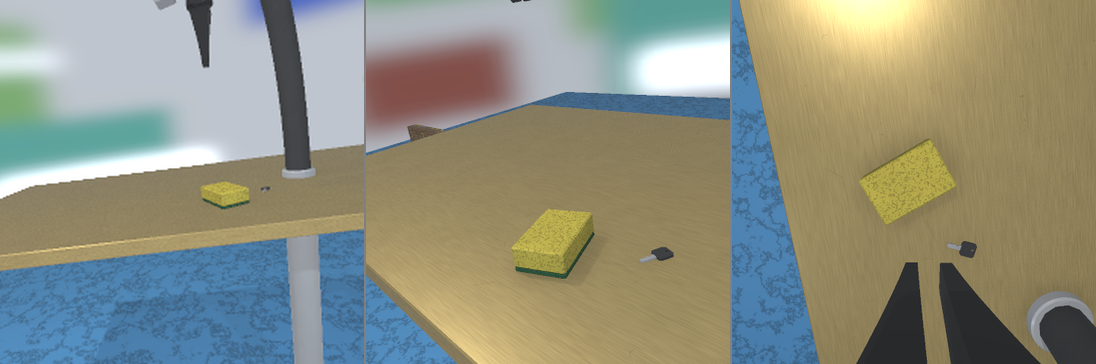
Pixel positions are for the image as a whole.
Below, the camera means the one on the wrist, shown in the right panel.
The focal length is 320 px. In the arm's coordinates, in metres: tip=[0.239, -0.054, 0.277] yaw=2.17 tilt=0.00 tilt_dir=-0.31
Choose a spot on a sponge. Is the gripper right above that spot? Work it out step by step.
Sponge: pixel (907, 182)
Where the gripper would land: (915, 175)
Offset right in the image ~ -0.010 m
Offset up in the image ~ -0.009 m
Image right, in the arm's axes = (cos(yaw), sin(yaw)) = (cos(2.17), sin(2.17)) = (-0.564, 0.826)
Image up, in the arm's axes = (-sin(yaw), cos(yaw)) = (-0.826, -0.564)
Move = offset right * image right + offset up * image up = -0.010 * (-0.564, 0.826) + (-0.009) * (-0.826, -0.564) = (0.013, -0.003) m
Target = tip + move = (0.239, -0.054) + (0.013, -0.003) = (0.252, -0.057) m
Distance to move = sqrt(0.013**2 + (-0.003)**2) = 0.013 m
Lined up (within 0.02 m)? 0.013 < 0.02, so yes
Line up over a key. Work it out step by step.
Key: pixel (964, 248)
Where the gripper would land: (915, 175)
Offset right in the image ~ 0.073 m
Offset up in the image ~ -0.110 m
Image right, in the arm's axes = (cos(yaw), sin(yaw)) = (cos(2.17), sin(2.17)) = (-0.564, 0.826)
Image up, in the arm's axes = (-sin(yaw), cos(yaw)) = (-0.826, -0.564)
Move = offset right * image right + offset up * image up = 0.073 * (-0.564, 0.826) + (-0.110) * (-0.826, -0.564) = (0.050, 0.122) m
Target = tip + move = (0.239, -0.054) + (0.050, 0.122) = (0.289, 0.068) m
Distance to move = sqrt(0.050**2 + 0.122**2) = 0.132 m
Lined up before the move (within 0.02 m)? 0.132 >= 0.02, so no
